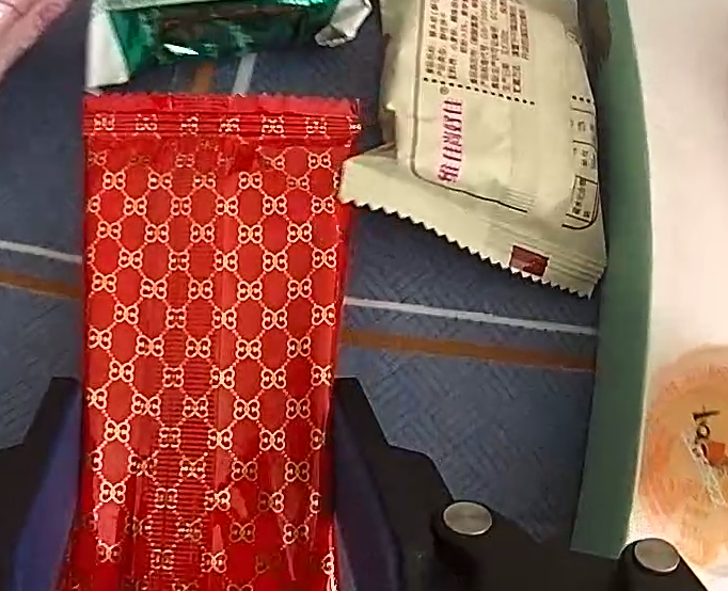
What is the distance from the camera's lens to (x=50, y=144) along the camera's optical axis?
141mm

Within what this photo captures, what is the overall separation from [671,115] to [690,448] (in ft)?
0.29

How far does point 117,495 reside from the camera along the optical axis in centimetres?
10.5

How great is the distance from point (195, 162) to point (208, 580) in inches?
3.04

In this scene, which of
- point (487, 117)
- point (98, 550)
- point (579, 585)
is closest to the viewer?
point (579, 585)

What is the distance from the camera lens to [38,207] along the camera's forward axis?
0.14 meters

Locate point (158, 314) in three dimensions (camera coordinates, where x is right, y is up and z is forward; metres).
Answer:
(-0.036, -0.004, 0.112)

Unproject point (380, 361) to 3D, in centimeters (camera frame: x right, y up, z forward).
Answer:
(0.4, -1.4, 14.2)

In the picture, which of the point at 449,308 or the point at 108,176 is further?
the point at 449,308

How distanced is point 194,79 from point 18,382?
8.3 cm

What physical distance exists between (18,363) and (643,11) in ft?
0.64

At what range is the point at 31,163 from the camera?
0.14 m

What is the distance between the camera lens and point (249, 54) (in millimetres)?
151

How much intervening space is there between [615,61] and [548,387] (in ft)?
0.26

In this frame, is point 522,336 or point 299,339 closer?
point 299,339

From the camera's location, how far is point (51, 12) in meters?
0.12

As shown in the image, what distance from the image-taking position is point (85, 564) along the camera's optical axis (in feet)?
0.34

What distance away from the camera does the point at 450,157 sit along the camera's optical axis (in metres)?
0.14

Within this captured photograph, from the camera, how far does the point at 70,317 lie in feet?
0.44

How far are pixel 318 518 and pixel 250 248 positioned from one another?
5.1 centimetres

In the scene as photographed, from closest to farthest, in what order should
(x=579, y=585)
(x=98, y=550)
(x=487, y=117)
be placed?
(x=579, y=585), (x=98, y=550), (x=487, y=117)

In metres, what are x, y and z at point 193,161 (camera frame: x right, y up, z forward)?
(-0.032, 0.025, 0.118)

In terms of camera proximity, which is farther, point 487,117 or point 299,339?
point 487,117
